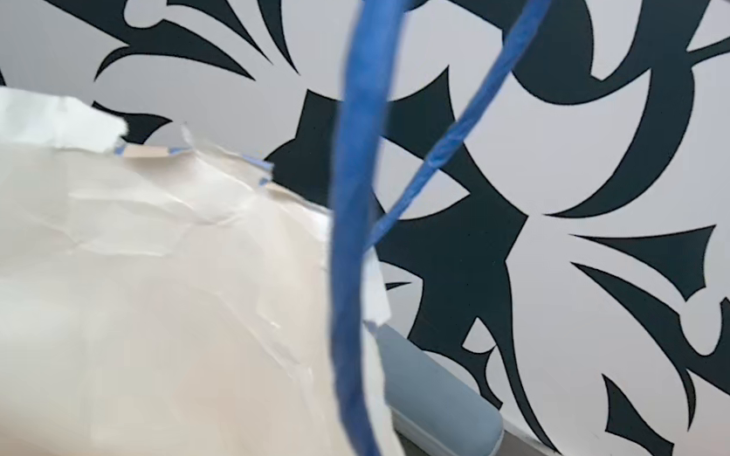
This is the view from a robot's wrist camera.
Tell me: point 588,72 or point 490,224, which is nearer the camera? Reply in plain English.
point 588,72
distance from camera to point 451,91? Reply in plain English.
Approximately 0.523 m.
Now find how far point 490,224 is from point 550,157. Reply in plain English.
The distance is about 0.078 m.
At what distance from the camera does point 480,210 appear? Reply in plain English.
Its depth is about 0.539 m.
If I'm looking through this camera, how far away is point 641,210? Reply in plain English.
Roughly 0.474 m.
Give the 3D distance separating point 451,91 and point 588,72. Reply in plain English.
Roughly 0.115 m in a straight line.
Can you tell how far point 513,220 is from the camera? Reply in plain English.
It's 0.526 m away.
